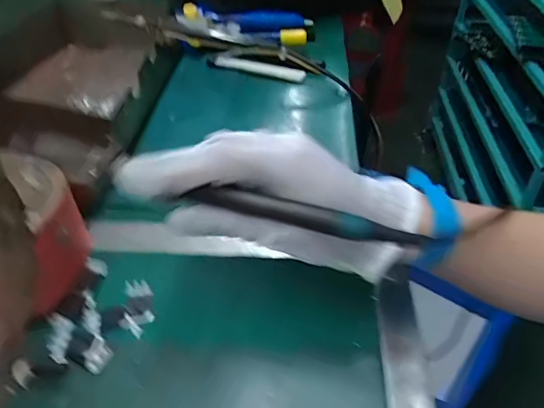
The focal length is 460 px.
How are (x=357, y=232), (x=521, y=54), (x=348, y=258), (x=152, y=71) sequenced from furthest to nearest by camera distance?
1. (x=521, y=54)
2. (x=152, y=71)
3. (x=348, y=258)
4. (x=357, y=232)

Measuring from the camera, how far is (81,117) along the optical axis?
14.76 inches

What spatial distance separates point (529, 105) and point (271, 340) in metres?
1.032

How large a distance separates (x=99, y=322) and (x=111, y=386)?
1.81 inches

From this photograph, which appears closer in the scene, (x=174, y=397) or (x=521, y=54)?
(x=174, y=397)

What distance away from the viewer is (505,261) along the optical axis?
30.7 centimetres

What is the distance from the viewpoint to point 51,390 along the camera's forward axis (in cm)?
26.9

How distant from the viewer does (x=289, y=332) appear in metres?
0.289

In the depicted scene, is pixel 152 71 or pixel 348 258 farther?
pixel 152 71

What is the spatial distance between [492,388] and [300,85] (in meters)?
0.611

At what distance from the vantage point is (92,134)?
38.3 centimetres

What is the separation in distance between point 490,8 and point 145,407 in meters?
1.361

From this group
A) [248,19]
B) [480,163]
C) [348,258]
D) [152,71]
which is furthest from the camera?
[480,163]

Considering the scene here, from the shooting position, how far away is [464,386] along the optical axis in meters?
0.751

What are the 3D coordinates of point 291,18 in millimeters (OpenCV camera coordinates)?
(29, -267, 658)

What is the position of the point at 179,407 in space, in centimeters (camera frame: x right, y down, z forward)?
(-5.3, 11.7, 26.4)

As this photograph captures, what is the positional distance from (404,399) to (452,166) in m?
1.426

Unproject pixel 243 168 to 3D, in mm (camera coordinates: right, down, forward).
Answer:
(-15, -19, 245)

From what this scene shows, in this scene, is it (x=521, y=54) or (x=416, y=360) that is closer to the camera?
(x=416, y=360)

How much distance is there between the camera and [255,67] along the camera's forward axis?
1.840ft

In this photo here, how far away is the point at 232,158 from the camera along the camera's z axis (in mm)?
244

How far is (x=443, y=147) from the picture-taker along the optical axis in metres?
1.700

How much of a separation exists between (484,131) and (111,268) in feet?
3.925
